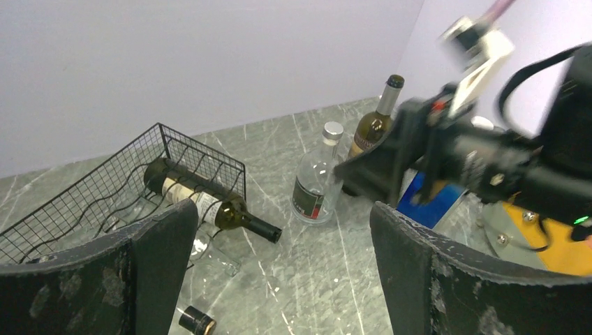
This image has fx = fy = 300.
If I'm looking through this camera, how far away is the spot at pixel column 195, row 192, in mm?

559 millimetres

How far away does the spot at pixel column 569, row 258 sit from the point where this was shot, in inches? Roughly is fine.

19 inches

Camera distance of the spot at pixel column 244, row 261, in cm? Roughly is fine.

57 centimetres

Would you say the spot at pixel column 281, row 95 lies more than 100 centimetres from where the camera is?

No

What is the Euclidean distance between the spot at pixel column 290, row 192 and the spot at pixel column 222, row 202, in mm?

184 millimetres

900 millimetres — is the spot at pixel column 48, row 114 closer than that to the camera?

Yes

